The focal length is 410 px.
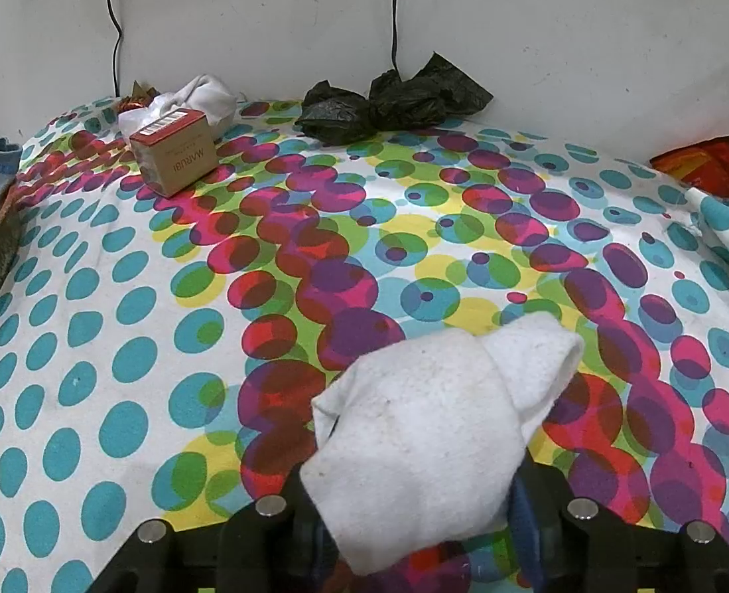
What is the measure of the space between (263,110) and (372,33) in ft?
0.391

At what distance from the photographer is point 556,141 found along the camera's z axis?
0.271 meters

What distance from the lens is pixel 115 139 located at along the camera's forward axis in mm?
356

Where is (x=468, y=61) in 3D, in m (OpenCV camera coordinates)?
(0.072, -0.179, 0.265)

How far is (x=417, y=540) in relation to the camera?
0.075 metres

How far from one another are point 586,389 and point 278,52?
355 millimetres

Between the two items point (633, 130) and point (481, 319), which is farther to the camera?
point (633, 130)

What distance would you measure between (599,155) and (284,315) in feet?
0.839

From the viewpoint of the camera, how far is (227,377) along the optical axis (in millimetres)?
150

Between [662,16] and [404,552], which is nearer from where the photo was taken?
[404,552]

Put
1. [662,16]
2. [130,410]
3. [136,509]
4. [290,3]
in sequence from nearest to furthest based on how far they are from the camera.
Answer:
[136,509]
[130,410]
[662,16]
[290,3]

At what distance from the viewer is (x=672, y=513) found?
9.3 centimetres

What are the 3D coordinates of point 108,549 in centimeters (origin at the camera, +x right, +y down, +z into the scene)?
(-9.5, 8.5, 10.3)

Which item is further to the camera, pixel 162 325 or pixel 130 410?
pixel 162 325

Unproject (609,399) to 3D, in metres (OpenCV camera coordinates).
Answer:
(0.090, 0.038, 0.128)

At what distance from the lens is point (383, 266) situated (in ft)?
0.608

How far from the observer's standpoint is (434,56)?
0.895ft

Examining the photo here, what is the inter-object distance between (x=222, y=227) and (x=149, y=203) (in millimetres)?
80

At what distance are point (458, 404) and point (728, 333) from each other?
166mm

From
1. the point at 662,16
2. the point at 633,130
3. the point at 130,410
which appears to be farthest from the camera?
the point at 633,130

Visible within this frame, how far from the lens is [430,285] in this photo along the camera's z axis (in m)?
0.175

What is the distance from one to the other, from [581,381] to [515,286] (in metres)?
0.053

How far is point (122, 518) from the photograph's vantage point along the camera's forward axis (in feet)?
0.365
